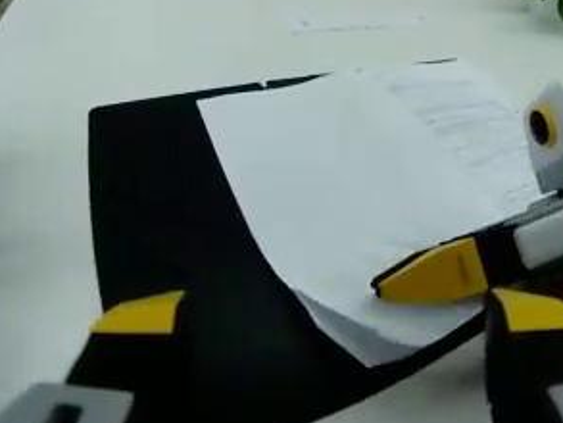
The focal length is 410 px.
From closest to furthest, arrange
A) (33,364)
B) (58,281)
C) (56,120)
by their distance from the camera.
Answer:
(33,364)
(58,281)
(56,120)

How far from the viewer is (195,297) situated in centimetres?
24.6

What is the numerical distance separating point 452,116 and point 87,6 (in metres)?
0.576

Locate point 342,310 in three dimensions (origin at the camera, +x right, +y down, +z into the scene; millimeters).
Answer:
(36, 62, 243)

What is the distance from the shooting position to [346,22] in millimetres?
570

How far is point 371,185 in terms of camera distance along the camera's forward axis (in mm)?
317

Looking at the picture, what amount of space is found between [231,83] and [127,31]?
203 millimetres

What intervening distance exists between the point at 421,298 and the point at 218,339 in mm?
116

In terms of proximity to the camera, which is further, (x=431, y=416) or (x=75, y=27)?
(x=75, y=27)

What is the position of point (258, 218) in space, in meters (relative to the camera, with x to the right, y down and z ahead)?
(-0.017, 0.005, 0.291)

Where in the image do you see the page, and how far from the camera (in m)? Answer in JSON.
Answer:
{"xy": [335, 174], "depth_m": 0.326}

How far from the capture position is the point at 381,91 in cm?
41.2

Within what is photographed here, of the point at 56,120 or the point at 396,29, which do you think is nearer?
the point at 56,120

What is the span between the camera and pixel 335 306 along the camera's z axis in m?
0.245

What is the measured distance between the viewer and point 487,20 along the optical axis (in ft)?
2.223

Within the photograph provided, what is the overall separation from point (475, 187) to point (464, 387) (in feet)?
0.578

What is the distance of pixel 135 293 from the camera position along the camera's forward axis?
243 mm

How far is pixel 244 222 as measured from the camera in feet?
0.953
